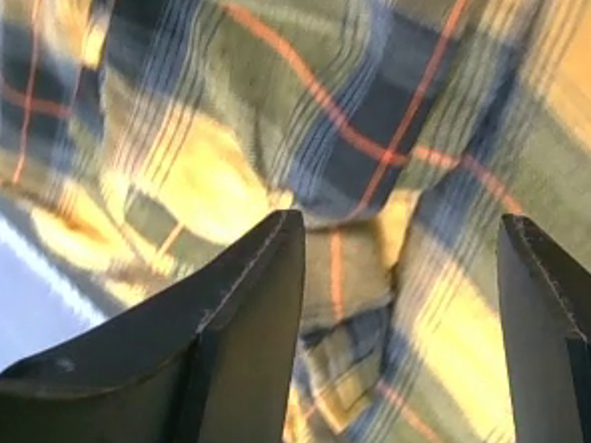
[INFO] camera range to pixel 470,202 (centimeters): 23
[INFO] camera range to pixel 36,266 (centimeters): 57
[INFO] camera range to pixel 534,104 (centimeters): 18
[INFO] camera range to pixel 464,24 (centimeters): 17
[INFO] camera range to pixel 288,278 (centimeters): 13
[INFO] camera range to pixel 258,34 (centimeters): 22
